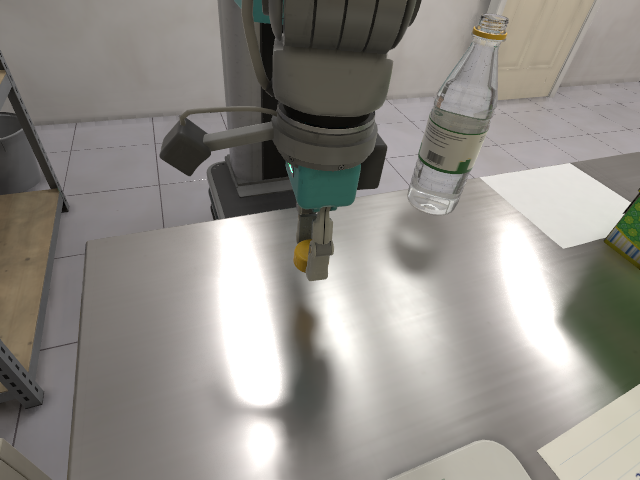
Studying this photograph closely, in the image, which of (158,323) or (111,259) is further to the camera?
(111,259)

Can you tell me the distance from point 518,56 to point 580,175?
271.6 cm

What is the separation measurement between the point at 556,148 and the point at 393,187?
128.0cm

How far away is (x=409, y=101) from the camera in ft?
9.247

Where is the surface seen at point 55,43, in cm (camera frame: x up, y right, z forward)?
(97.1, -130.7, 189.7)

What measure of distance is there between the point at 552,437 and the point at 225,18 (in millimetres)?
1165

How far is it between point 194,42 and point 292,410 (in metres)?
2.294

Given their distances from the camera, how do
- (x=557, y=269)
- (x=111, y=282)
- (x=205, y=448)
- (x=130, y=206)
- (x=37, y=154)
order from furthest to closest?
(x=130, y=206) → (x=37, y=154) → (x=557, y=269) → (x=111, y=282) → (x=205, y=448)

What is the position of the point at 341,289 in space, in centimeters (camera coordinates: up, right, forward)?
(-4.8, 2.1, 37.4)

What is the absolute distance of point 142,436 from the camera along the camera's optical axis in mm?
262

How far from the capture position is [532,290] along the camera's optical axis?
1.299 feet

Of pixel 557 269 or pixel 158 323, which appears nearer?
pixel 158 323

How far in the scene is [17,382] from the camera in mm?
943

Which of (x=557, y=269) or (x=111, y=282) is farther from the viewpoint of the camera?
(x=557, y=269)

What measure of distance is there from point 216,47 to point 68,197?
114.8cm

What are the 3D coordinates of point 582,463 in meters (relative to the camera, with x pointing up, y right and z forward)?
(-0.159, 0.187, 0.273)

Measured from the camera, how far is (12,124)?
1.678 metres

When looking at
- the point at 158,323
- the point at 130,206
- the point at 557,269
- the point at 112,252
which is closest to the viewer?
the point at 158,323

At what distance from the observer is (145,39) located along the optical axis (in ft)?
6.631

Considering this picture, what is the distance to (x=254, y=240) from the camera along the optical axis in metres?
0.415

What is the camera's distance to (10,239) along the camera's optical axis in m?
1.331

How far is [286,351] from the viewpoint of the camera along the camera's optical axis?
12.57 inches

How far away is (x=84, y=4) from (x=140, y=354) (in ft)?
7.193
